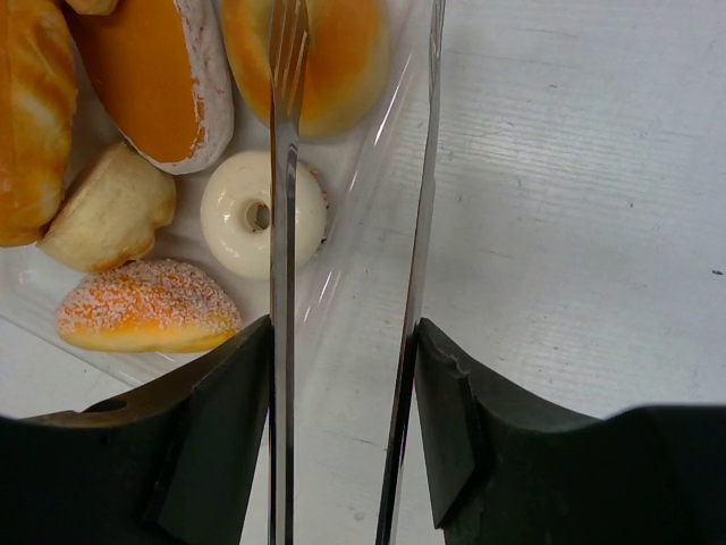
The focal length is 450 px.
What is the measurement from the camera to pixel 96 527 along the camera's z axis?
56 mm

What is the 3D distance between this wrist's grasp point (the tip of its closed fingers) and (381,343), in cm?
11.7

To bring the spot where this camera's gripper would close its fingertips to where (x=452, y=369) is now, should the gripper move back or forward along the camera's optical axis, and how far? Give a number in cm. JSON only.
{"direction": "back", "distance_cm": 5.0}

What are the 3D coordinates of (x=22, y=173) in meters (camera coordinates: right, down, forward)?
(-0.145, -0.045, 0.186)

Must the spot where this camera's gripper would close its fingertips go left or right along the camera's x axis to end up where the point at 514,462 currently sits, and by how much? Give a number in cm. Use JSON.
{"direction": "right", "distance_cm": 2.4}

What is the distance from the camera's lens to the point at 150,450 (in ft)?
0.20

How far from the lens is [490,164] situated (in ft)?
0.75

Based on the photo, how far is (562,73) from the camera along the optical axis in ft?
0.69

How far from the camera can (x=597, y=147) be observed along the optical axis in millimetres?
214

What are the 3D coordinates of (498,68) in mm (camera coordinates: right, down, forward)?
(67, -104, 218)

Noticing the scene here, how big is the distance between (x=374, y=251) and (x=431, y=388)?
149mm

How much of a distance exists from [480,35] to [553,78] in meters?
0.04

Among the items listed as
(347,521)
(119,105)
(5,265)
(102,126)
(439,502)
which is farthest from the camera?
(5,265)

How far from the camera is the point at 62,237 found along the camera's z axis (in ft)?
0.70

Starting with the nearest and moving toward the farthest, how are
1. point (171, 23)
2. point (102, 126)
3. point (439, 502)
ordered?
1. point (439, 502)
2. point (171, 23)
3. point (102, 126)

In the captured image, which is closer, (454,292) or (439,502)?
(439,502)

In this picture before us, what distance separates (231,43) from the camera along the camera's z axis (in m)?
0.21

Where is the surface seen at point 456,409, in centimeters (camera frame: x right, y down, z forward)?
(1.7, 2.4, 8.3)

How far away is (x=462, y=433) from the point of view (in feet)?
0.26

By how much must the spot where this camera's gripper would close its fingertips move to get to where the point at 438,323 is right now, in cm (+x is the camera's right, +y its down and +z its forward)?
(4.9, 0.8, 10.3)

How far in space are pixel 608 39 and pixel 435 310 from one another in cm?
15.6

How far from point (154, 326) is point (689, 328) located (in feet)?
0.90

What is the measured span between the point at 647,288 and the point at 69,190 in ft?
0.96

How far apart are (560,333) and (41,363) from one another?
1.215 ft

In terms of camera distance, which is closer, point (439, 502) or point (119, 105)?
point (439, 502)

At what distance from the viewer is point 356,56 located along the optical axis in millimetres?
189

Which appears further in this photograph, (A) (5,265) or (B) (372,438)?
(A) (5,265)
